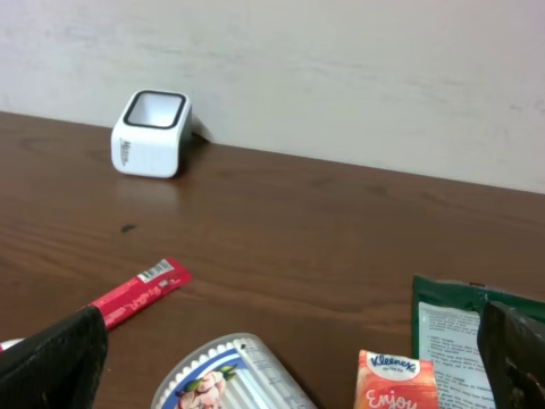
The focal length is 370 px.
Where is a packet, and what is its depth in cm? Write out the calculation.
Location: (396, 382)
Edges: (358, 379), (434, 379)
Size in pixels = 434 - 358 = 76 px
Real size ≈ 4.9 cm
Distance from the camera = focal length * real size / size in pixels = 370 * 4.9 / 76 = 23.9 cm
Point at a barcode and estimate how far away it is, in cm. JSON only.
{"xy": [161, 267], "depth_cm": 33.9}
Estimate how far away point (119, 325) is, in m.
0.293
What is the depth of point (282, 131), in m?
0.608
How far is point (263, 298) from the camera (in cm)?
33.6
